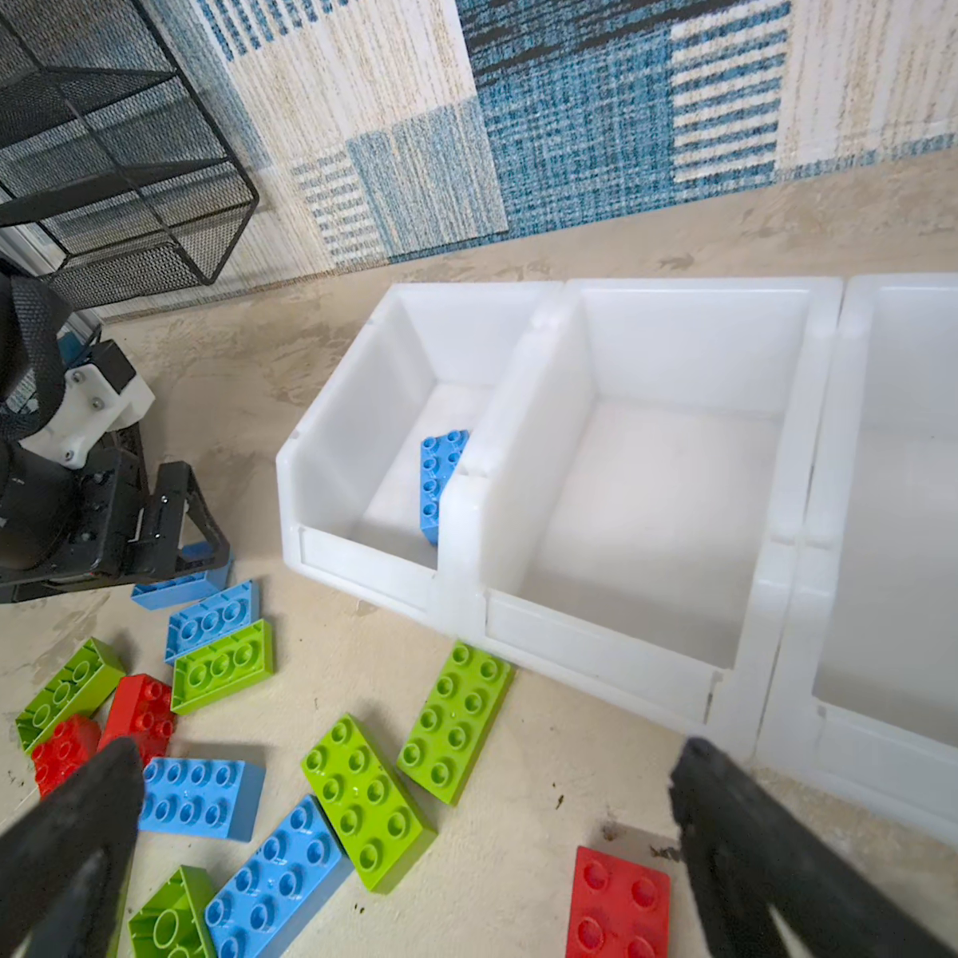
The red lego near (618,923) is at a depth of 19 centimetres.
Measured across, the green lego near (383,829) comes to 3 centimetres.
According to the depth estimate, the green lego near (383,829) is 23 centimetres from the camera.
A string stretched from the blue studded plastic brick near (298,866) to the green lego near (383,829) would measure 4 centimetres.
